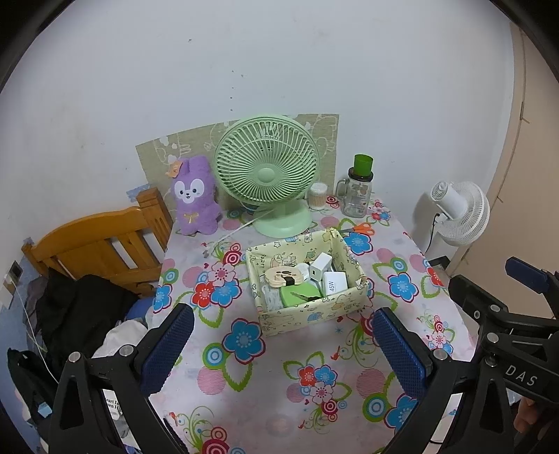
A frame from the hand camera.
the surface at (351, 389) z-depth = 29.7 centimeters
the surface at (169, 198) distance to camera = 60.5 centimeters
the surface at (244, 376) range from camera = 32.7 centimeters
